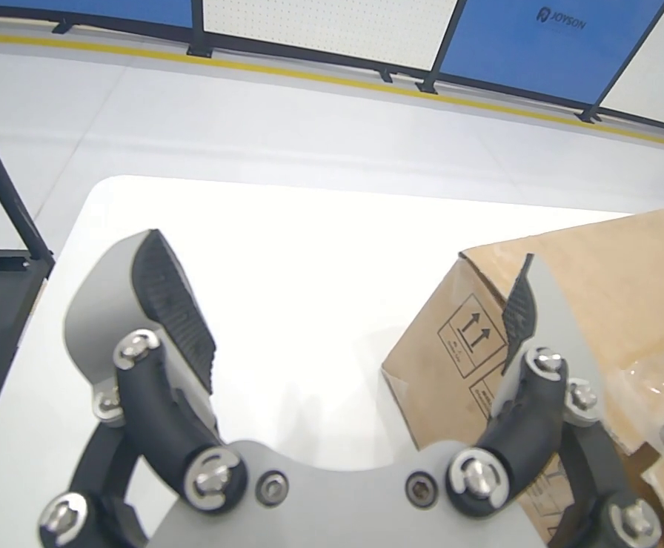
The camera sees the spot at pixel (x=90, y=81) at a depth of 1.58 m.
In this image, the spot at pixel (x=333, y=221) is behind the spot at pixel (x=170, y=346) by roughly 0.34 m.
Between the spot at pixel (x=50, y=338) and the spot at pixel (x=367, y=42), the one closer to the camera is the spot at pixel (x=50, y=338).
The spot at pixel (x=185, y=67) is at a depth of 1.84 m.
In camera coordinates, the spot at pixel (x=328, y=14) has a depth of 1.88 m.
